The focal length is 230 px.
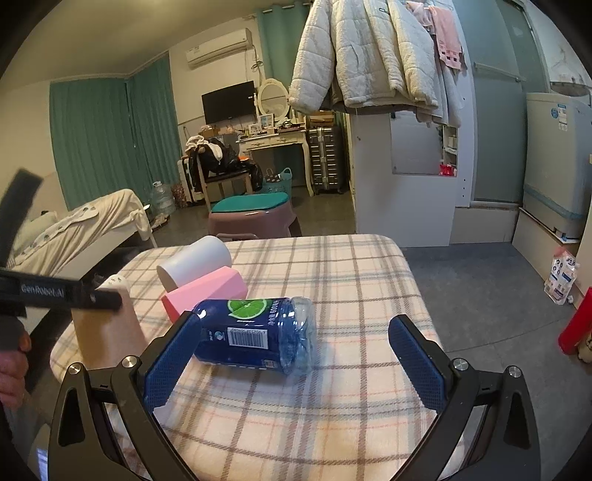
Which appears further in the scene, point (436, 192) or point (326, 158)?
point (326, 158)

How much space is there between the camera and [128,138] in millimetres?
2625

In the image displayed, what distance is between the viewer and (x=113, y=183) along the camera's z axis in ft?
8.12

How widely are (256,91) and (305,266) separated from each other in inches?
106.54

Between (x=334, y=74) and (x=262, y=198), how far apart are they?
0.62m

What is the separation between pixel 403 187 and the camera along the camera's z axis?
3.528 feet

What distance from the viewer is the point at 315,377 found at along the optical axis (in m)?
0.18

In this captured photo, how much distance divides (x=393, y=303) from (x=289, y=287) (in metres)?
0.14

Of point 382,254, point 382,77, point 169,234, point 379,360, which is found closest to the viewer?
point 379,360

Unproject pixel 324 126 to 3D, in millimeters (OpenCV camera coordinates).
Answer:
(283, -1201, 2011)

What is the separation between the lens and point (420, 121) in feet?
2.91

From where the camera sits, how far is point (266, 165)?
2471 millimetres

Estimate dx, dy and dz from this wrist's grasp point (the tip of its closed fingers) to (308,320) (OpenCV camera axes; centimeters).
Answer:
(0.9, 2.0, 4.4)

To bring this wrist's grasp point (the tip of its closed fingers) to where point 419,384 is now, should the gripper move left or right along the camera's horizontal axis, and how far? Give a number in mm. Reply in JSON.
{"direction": "right", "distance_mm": 47}

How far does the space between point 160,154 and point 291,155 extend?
218.2 centimetres

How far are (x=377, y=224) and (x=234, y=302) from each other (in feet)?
3.76

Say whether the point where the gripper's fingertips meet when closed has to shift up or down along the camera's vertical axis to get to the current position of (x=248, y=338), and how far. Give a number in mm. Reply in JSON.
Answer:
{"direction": "down", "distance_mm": 34}

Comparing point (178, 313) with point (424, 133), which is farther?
point (424, 133)

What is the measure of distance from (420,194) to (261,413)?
4.043 feet

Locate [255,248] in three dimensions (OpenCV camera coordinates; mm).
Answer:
(-73, -1, 412)

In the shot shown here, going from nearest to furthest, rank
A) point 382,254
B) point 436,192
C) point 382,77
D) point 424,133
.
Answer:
point 382,254, point 382,77, point 436,192, point 424,133

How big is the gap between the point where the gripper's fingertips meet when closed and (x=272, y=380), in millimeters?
105

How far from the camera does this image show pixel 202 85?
2254mm

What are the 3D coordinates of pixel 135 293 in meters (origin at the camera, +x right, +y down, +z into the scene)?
(-0.288, 0.082, 0.332)

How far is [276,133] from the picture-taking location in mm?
2138

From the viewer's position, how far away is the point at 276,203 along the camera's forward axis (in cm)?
78.1

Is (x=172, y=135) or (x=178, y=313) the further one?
(x=172, y=135)
